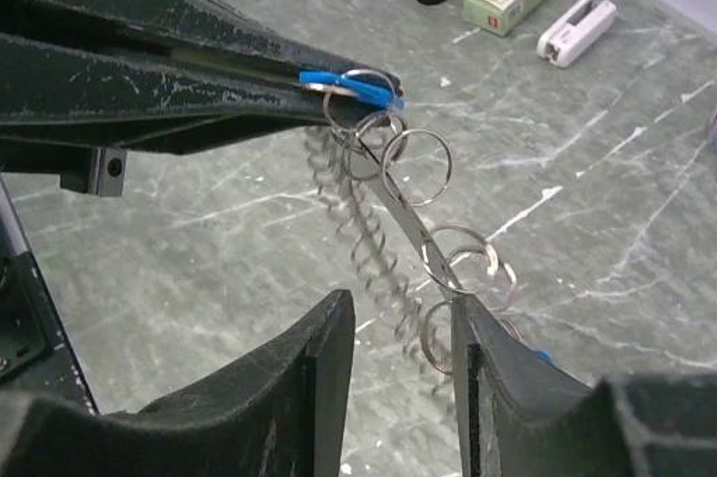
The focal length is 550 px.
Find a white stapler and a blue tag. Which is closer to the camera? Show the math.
White stapler: at (588, 18), depth ≈ 59.9 cm
Blue tag: at (371, 93), depth ≈ 14.1 cm
Compare the depths: 14.1 < 59.9
Answer: blue tag
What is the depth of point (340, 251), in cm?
49.5
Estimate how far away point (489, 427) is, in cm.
8.8
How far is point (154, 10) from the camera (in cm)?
12.1
